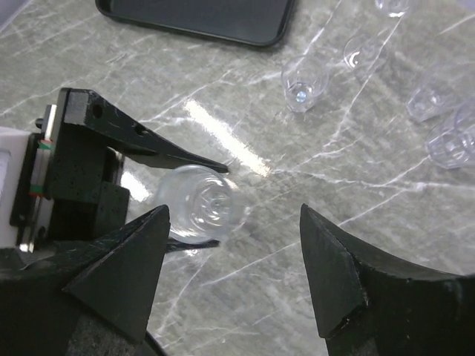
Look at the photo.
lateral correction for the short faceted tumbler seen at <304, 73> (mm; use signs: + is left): -101
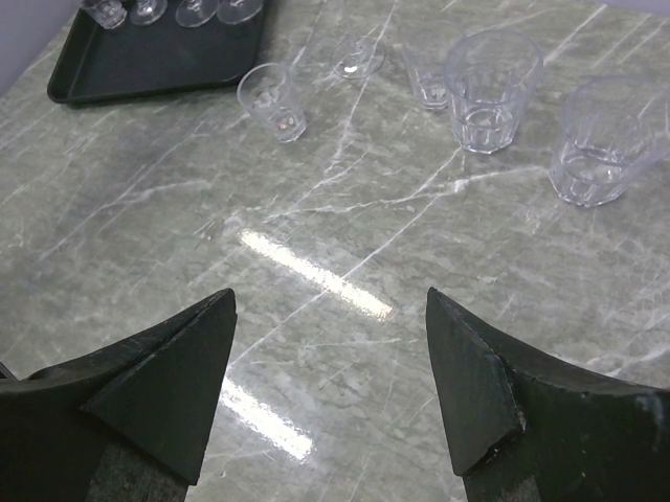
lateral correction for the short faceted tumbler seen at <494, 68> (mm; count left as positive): -172
